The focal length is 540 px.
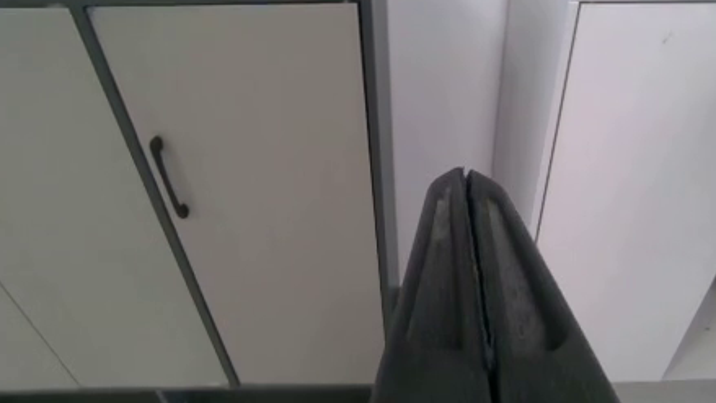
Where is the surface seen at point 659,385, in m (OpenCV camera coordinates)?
(0.530, 0.325, 0.875)

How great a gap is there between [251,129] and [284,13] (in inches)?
4.87

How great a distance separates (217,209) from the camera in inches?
24.15

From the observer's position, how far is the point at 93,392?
895 mm

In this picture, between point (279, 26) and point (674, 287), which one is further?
point (674, 287)

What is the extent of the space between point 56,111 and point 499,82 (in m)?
0.545

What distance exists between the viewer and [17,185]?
0.609 meters

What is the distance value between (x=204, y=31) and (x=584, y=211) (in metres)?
0.438

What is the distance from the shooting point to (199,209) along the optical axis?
61.5 centimetres

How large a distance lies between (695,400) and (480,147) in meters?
0.580

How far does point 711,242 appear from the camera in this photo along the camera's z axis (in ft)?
1.986

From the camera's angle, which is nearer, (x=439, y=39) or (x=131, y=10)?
(x=131, y=10)

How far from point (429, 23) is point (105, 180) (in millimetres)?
440

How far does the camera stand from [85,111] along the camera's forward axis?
1.792 feet

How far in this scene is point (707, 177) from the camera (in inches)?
21.55

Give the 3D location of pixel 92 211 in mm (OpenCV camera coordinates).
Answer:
(-289, 11, 625)

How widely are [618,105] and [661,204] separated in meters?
0.152

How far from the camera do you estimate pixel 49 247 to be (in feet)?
2.179

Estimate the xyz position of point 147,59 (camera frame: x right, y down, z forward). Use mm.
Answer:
(-187, -128, 508)

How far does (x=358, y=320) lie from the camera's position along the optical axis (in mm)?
733
